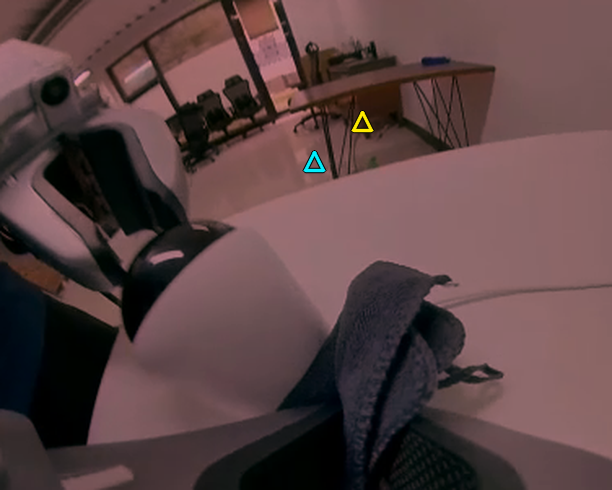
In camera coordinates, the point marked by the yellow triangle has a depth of 8 feet.
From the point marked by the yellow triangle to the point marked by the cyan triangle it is 2 feet.
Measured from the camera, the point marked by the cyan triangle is 8 feet away.
